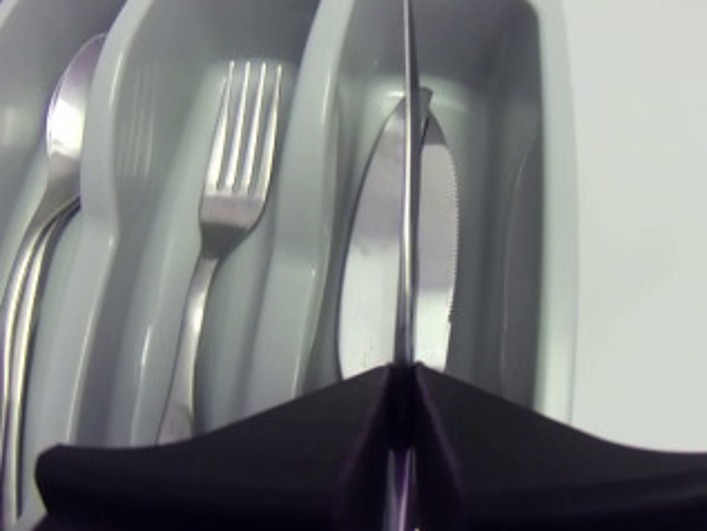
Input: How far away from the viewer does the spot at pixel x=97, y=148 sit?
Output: 0.133 meters
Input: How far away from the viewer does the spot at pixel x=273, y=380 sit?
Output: 0.129 meters
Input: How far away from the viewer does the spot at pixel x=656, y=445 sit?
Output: 0.144 meters
